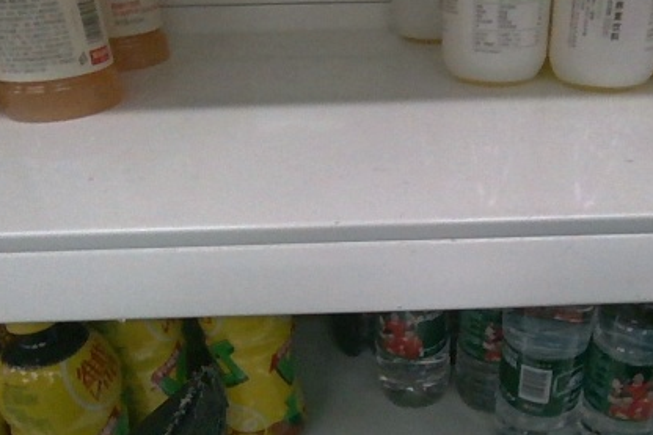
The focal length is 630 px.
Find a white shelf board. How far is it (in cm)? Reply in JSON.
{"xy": [284, 170], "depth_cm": 28.6}
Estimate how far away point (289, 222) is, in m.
0.24
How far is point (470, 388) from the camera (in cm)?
54.7
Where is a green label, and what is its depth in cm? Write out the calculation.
Pixel: (539, 385)
Endpoints: (500, 374), (578, 390)
Size in the image = √((578 − 500)² + (390 − 374)²) = 80 px
True size ≈ 5.8 cm
Distance = focal length × true size ÷ size in the image = 630 × 5.8 ÷ 80 = 45.7 cm
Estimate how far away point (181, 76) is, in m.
0.42
